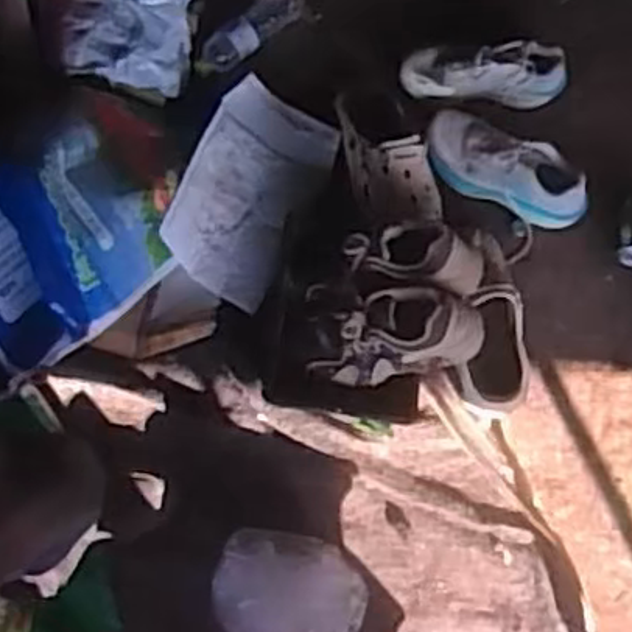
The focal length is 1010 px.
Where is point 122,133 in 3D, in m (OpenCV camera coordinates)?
(-0.295, -0.279, 1.511)

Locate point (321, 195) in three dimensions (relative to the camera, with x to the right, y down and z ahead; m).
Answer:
(0.008, -0.190, 1.580)

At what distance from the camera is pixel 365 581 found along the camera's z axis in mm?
1414

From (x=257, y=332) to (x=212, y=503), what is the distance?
10.25 inches

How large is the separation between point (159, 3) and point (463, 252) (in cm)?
61.2

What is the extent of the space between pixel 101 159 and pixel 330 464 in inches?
21.72

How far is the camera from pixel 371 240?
143.9 centimetres

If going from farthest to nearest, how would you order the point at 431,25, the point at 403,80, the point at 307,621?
the point at 431,25 → the point at 403,80 → the point at 307,621

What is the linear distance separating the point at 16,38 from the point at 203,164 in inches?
14.01

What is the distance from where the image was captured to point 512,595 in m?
1.432

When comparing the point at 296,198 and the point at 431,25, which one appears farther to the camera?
the point at 431,25

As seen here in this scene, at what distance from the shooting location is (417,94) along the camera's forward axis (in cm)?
163.8

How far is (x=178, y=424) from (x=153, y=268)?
0.227 metres

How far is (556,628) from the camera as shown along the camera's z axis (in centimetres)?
142.1

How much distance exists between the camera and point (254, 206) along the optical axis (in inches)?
61.87

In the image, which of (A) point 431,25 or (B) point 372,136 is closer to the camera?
(B) point 372,136

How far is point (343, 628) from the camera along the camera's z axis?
1332mm

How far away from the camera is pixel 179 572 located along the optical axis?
137.9 centimetres

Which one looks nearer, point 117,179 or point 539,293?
point 117,179

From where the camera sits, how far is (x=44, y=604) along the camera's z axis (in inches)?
53.13

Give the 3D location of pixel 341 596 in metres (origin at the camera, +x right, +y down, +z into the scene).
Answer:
(0.033, 0.368, 1.345)

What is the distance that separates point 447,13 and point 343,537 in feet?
3.265

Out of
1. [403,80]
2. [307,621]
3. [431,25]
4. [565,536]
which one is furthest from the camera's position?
[431,25]
